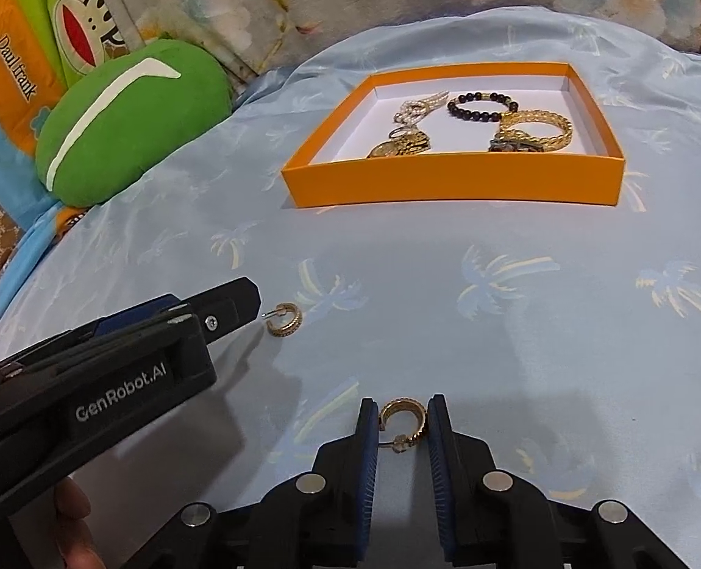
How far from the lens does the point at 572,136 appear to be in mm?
227

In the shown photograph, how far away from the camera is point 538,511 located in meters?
0.06

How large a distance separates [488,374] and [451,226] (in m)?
0.09

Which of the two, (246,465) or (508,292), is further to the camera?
(508,292)

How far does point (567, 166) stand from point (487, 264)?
0.07 metres

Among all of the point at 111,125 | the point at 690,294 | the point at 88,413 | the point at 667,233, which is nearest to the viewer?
the point at 88,413

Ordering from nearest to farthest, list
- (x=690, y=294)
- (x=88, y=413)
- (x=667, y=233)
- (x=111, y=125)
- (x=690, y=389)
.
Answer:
(x=88, y=413)
(x=690, y=389)
(x=690, y=294)
(x=667, y=233)
(x=111, y=125)

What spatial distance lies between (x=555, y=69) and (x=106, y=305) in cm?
44.5

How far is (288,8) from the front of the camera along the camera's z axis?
17.37 inches

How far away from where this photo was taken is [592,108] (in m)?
0.21

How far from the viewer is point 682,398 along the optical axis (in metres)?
0.09

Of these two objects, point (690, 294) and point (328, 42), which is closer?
point (690, 294)

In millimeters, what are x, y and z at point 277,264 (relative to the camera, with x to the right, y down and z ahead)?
(-42, -12, 217)

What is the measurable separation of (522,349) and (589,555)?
9.0 cm

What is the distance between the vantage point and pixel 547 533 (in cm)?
5.2

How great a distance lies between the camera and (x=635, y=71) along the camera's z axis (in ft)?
0.82

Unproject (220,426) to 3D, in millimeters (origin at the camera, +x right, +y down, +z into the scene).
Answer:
(-58, 59, 148)

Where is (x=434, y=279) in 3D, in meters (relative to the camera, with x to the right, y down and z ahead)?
(0.039, -0.002, 0.172)

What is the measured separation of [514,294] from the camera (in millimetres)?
152

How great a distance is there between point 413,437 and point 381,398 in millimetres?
21

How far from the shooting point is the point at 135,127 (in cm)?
46.3

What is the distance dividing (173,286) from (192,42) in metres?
0.55

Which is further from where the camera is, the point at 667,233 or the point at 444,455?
the point at 667,233
